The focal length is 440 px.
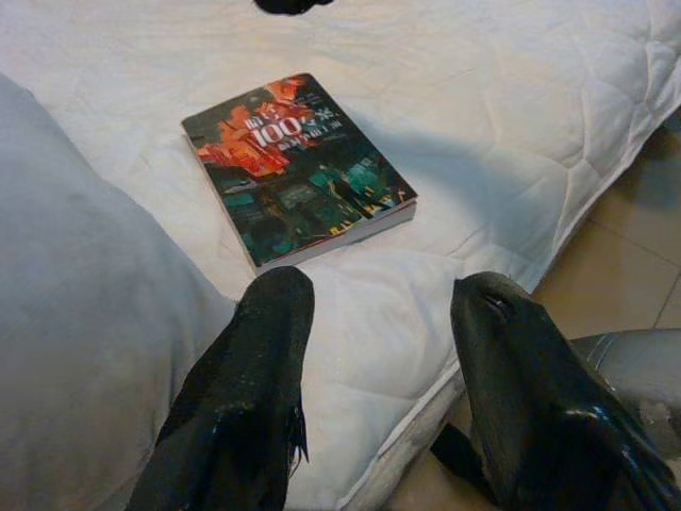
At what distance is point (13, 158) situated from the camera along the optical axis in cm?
20.2

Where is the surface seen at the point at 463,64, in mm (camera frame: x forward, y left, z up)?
(509, -141, 226)

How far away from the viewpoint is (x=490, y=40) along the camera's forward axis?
54.2 cm

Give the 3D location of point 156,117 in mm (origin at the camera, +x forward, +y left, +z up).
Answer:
(431, 187, 138)

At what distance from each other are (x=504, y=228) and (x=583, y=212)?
16.6 cm

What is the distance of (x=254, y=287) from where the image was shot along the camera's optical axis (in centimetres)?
9.3

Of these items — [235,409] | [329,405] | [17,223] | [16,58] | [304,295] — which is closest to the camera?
[235,409]

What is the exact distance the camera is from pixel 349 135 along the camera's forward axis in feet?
1.32

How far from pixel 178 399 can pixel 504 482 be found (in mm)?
55

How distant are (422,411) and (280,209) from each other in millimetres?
194

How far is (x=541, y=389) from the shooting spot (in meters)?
0.06

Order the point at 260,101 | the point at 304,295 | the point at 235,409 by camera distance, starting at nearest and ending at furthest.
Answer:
1. the point at 235,409
2. the point at 304,295
3. the point at 260,101

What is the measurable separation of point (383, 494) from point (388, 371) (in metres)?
0.12

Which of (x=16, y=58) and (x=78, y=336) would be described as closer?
(x=78, y=336)

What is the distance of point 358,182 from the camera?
37.1cm

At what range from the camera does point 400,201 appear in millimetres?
357

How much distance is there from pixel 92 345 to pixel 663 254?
1.30 meters

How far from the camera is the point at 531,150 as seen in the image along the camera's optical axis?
0.45 metres

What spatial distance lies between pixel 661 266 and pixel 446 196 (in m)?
0.97

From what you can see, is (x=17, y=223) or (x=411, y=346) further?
(x=411, y=346)

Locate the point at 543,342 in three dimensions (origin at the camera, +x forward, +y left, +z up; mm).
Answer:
(71, -33, -14)

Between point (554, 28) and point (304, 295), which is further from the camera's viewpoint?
point (554, 28)

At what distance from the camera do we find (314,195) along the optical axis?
0.36 meters
